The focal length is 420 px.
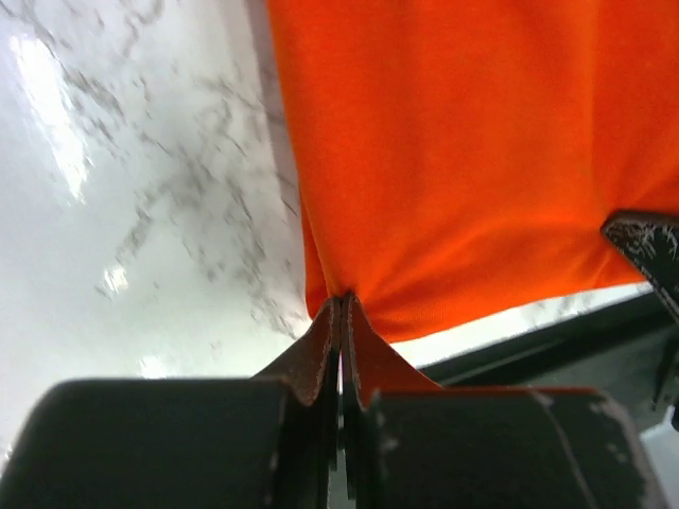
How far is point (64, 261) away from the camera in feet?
0.427

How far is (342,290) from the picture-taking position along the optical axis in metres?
0.148

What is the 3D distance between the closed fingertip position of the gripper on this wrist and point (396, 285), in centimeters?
2.2

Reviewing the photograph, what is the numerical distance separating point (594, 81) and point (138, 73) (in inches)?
6.23

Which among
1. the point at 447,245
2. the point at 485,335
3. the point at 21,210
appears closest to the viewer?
the point at 21,210

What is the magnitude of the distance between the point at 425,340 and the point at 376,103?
0.401ft

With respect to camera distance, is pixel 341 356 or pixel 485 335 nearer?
pixel 341 356

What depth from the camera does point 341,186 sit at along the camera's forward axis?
0.135 m

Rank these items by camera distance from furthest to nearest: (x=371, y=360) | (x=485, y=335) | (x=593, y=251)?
(x=485, y=335)
(x=593, y=251)
(x=371, y=360)

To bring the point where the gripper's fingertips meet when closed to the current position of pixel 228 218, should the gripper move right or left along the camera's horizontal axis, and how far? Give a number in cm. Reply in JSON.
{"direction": "left", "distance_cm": 3.9}

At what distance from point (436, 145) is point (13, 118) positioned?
12.4cm

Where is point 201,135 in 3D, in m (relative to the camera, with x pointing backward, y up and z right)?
(-0.129, 0.038, -0.045)

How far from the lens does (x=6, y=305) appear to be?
0.130 metres

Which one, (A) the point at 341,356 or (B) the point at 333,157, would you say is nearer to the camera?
(A) the point at 341,356

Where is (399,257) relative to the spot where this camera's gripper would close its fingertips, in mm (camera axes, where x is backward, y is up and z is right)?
(0, 18, 21)

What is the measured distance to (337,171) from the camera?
0.133m

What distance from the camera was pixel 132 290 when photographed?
14.2cm

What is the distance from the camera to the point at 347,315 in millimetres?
124

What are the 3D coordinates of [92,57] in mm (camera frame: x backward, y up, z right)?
(-111, 54, -68)

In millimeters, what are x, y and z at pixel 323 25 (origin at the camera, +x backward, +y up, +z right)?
(-117, 65, -6)

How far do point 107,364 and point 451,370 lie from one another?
166 mm

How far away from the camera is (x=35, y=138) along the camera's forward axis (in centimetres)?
11.4

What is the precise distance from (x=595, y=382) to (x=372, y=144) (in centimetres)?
25.5

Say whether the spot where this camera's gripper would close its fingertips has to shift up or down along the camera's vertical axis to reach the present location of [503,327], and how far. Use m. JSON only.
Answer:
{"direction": "down", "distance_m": 0.020}

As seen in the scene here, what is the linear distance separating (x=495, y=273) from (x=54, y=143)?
0.158m

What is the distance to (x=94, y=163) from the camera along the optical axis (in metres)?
0.122

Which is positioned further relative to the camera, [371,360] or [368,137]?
[368,137]
